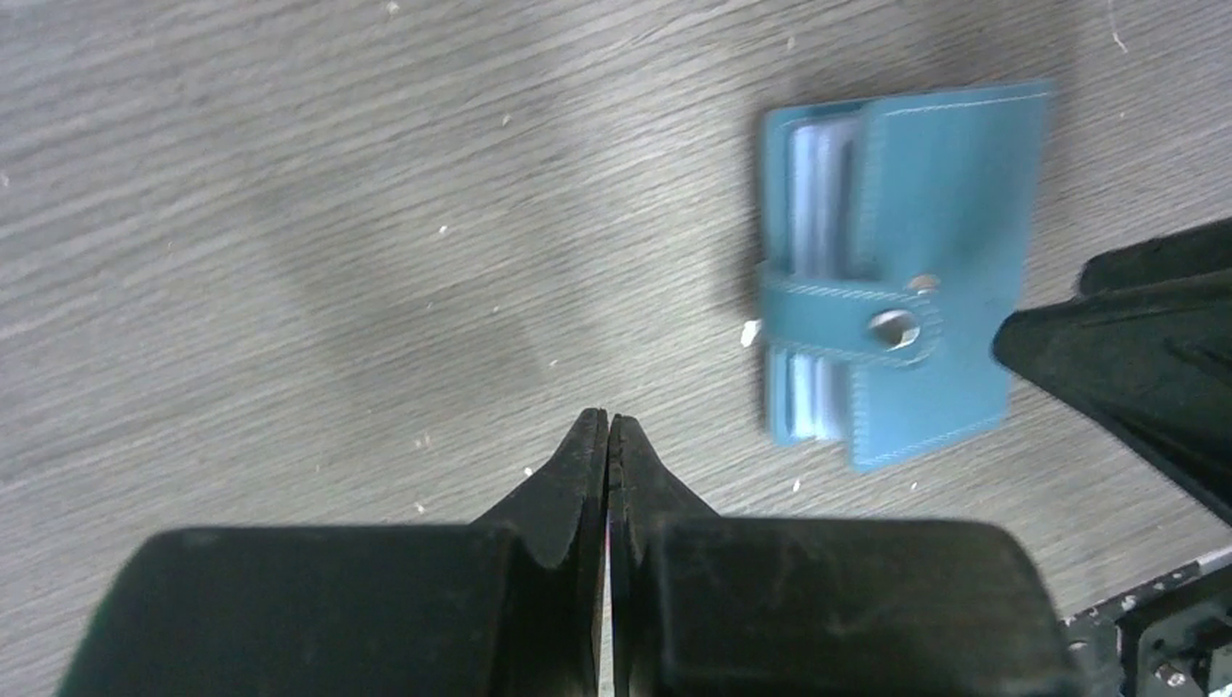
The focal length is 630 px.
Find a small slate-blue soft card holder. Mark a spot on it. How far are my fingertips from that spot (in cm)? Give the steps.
Where the fingertips would meet: at (605, 428), depth: about 14.9 cm
Small slate-blue soft card holder: at (900, 174), depth: about 15.6 cm
Forward = object depth - fingertip depth = 15.6 - 14.9 = 0.7 cm
Right of the fingertips: about 7.4 cm
Down from the fingertips: about -6.2 cm
Straight-line distance = sqrt(forward^2 + right^2 + down^2) = sqrt(0.7^2 + 7.4^2 + (-6.2)^2) = 9.7 cm
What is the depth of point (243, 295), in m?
0.160
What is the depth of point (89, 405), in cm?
16.1
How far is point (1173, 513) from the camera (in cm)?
27.3
